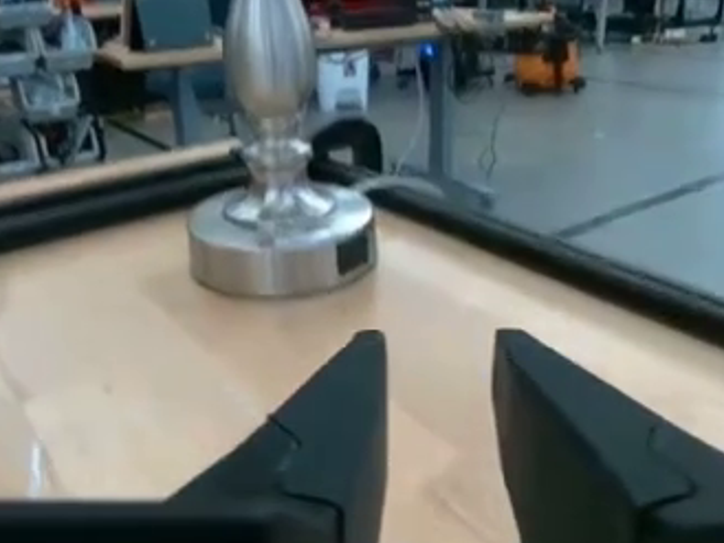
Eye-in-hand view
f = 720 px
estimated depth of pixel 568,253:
17.6 inches
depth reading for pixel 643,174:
128.5 inches
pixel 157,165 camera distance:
26.4 inches
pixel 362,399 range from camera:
3.1 inches
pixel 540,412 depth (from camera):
3.2 inches
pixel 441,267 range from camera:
18.7 inches
